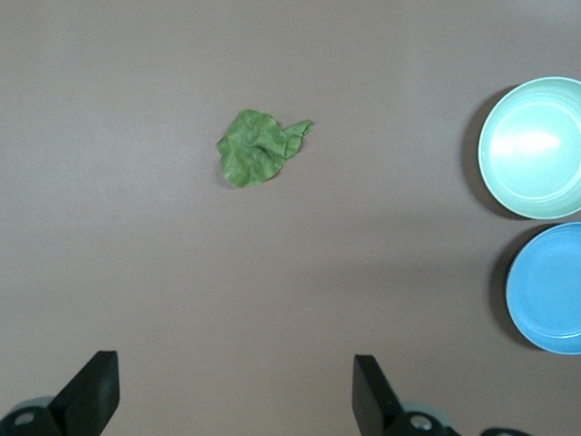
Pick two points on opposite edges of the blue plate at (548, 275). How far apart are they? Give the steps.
Physical span ≈ 17.9 cm
Edge pixels: (547, 229), (547, 349)
Span in the image = 349 - 229 = 120 px
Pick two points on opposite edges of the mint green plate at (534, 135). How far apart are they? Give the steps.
Physical span ≈ 19.1 cm
Edge pixels: (533, 80), (533, 218)
Span in the image = 218 - 80 = 138 px
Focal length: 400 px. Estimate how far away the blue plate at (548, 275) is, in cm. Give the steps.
Distance = focal length · physical span / span in the image = 400 · 17.9 / 120 = 59.7 cm
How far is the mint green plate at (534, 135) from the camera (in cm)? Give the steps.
Distance = focal length · physical span / span in the image = 400 · 19.1 / 138 = 55.4 cm
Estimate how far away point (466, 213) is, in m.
0.59
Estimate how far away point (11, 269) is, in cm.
60.0
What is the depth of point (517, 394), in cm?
60.9
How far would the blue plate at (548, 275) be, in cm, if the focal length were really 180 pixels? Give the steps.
Distance = focal length · physical span / span in the image = 180 · 17.9 / 120 = 26.8 cm
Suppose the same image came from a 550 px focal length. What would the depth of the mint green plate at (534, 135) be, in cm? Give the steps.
Distance = focal length · physical span / span in the image = 550 · 19.1 / 138 = 76.1 cm
